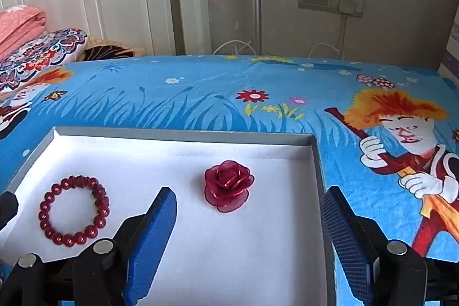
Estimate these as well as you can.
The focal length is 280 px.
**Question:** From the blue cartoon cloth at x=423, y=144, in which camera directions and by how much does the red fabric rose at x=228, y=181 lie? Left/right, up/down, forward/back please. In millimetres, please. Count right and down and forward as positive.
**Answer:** [-225, 22, -61]

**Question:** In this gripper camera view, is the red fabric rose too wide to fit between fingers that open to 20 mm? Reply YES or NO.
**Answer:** YES.

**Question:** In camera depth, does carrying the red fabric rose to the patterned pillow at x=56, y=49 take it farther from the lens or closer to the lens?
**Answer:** farther

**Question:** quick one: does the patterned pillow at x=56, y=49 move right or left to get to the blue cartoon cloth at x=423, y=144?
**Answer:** right

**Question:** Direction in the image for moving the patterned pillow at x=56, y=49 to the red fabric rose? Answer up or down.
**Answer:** down

